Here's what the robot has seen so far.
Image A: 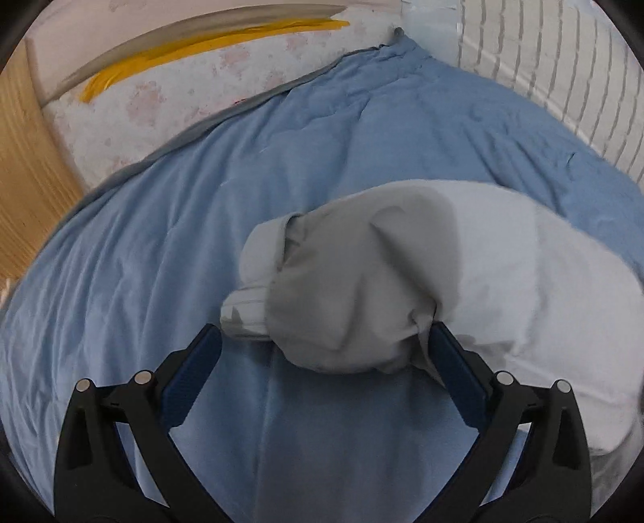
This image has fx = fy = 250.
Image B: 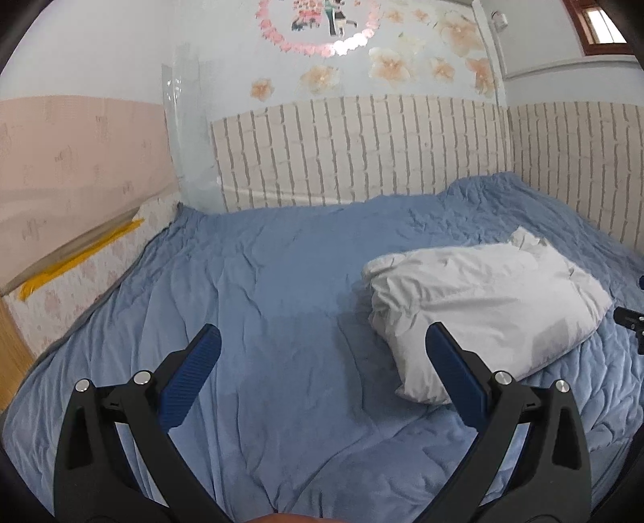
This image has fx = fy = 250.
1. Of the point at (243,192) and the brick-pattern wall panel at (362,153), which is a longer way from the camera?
the point at (243,192)
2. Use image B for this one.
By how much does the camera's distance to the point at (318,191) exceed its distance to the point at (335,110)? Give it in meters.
0.207m
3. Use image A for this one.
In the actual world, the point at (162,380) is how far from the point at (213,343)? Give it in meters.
0.037m
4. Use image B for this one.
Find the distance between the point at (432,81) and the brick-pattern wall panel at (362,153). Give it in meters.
0.622m
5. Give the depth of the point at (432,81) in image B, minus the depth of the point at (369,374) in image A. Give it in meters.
0.873m
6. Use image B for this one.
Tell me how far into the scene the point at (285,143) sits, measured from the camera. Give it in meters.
1.333m
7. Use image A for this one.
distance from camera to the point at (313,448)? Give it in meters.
0.115m
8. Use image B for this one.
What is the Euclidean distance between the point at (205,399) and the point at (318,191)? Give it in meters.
1.256m
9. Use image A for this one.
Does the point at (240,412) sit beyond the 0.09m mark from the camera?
yes
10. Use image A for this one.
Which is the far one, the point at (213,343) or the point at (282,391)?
the point at (282,391)
